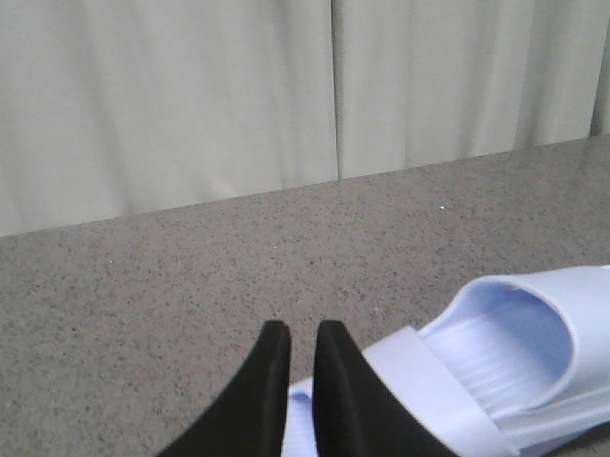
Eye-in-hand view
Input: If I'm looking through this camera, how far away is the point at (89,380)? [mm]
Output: 360mm.
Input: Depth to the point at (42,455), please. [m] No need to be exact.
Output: 0.31m.
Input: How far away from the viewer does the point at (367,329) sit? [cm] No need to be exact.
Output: 40cm.
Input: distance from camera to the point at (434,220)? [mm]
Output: 545mm.
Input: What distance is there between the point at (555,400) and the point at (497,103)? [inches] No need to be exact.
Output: 19in.
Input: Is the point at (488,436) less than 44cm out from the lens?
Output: Yes.
